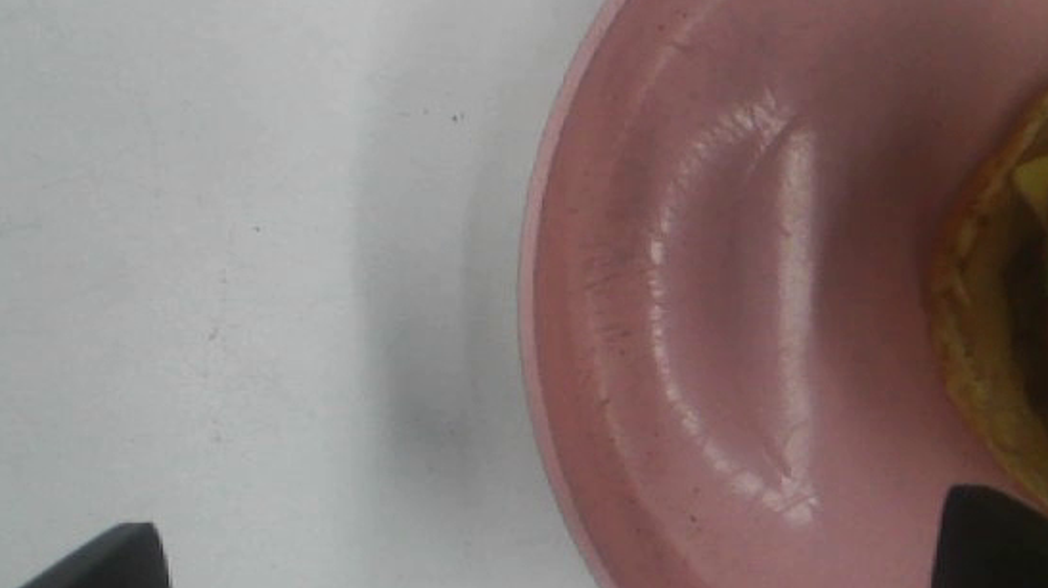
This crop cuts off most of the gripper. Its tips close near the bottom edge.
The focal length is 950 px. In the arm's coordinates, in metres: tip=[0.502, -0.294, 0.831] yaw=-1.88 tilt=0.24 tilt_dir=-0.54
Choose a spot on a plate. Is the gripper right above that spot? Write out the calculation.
Plate: pixel (744, 380)
Spot straight below the gripper: (502, 420)
Error right in the picture ≈ 0.052 m
Error up in the picture ≈ 0.008 m
Picture right, in the arm's axes = (cos(yaw), sin(yaw)) = (cos(-1.88), sin(-1.88)) = (-0.304, -0.953)
Picture up, in the arm's axes = (-sin(yaw), cos(yaw)) = (0.953, -0.304)
Move = error right × picture right + error up × picture up = 0.052 × (-0.304, -0.953) + 0.008 × (0.953, -0.304) = (-0.008, -0.052) m
New position = tip + move = (0.502, -0.294) + (-0.008, -0.052) = (0.494, -0.346) m
Distance to move = √((-0.008)² + (-0.052)²) = 0.053 m
Lined up (within 0.02 m)? 0.053 ≥ 0.02, so no
